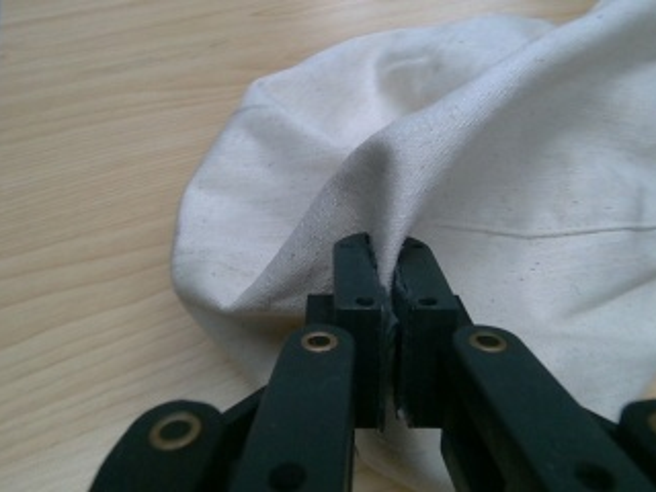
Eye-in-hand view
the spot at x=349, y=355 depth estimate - 7 centimetres.
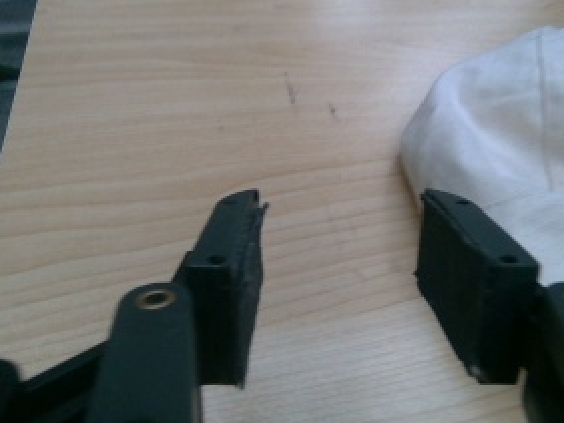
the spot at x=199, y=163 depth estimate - 21 centimetres.
